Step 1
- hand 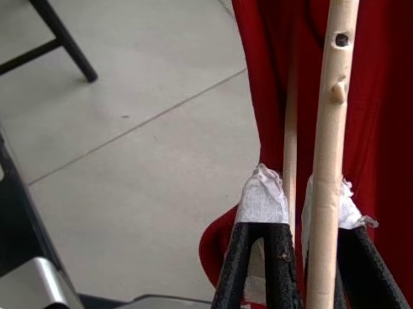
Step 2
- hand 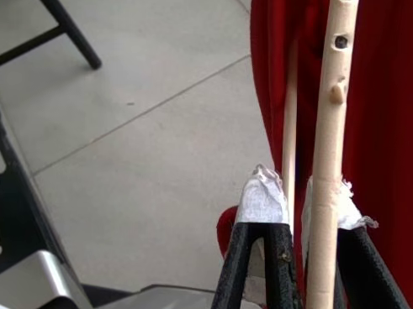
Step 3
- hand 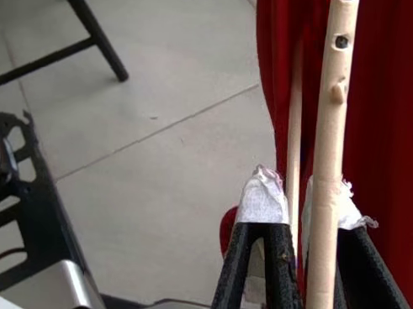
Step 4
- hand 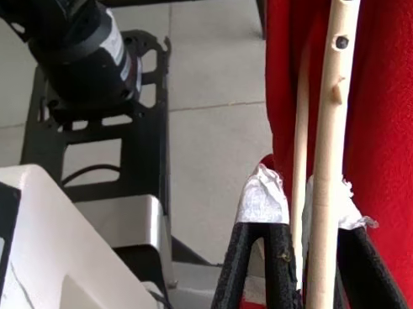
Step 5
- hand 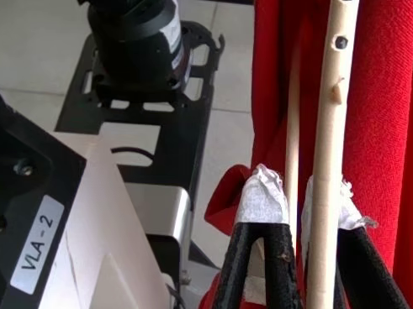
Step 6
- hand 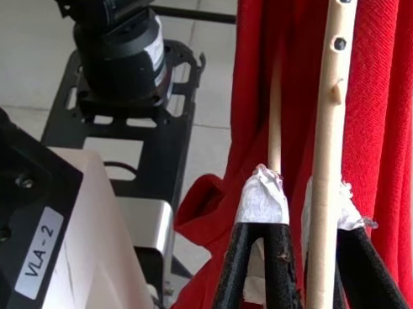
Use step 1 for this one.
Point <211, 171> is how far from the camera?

3.7 feet.

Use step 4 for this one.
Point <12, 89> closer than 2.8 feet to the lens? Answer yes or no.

No.

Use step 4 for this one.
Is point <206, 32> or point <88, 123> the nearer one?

Should be point <88, 123>.

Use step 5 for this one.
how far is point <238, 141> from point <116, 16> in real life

Looks like 2.2 feet.

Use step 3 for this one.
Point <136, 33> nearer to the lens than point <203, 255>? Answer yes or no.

No.

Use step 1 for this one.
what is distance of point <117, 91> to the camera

4.3 feet.

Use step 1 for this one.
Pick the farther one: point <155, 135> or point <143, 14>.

Probably point <143, 14>.

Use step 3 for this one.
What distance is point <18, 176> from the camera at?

I'd estimate 2.0 feet.

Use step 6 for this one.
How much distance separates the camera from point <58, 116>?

Somewhere near 2.0 feet.

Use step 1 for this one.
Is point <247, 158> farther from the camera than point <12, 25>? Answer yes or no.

No.

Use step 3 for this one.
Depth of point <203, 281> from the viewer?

Somewhere near 3.3 feet.

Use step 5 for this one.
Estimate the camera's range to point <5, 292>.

0.7 feet.

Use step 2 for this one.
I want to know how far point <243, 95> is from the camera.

3.9 feet.

